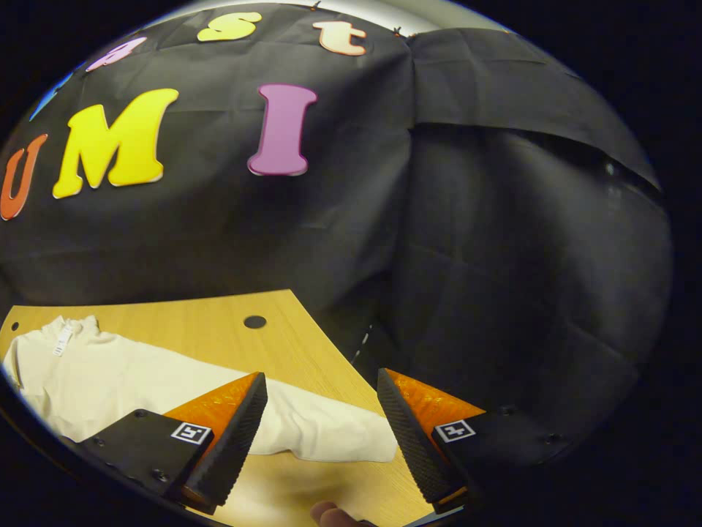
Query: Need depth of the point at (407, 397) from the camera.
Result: 10.3 cm
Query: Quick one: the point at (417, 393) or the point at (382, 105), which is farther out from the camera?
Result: the point at (382, 105)
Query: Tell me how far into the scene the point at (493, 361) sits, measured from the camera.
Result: 47.7 cm
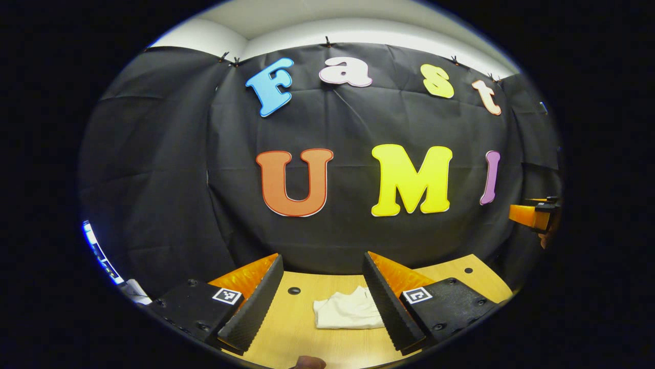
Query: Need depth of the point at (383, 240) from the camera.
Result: 43.5 cm
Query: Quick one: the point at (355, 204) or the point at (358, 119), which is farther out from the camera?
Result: the point at (355, 204)
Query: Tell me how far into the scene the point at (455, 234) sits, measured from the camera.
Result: 38.0 cm
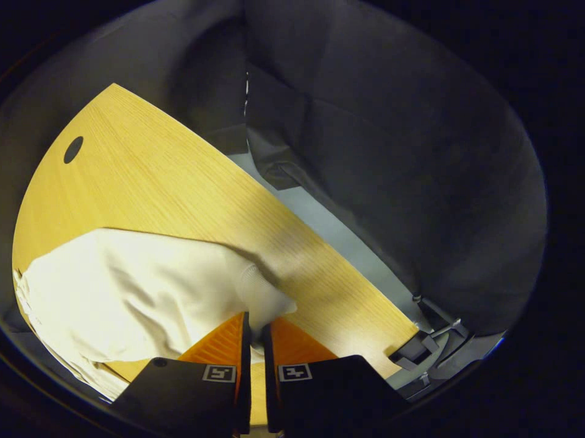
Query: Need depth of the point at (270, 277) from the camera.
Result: 15.7 cm
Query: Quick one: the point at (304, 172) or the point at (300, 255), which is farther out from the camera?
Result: the point at (304, 172)
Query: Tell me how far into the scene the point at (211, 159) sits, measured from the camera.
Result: 16.5 cm
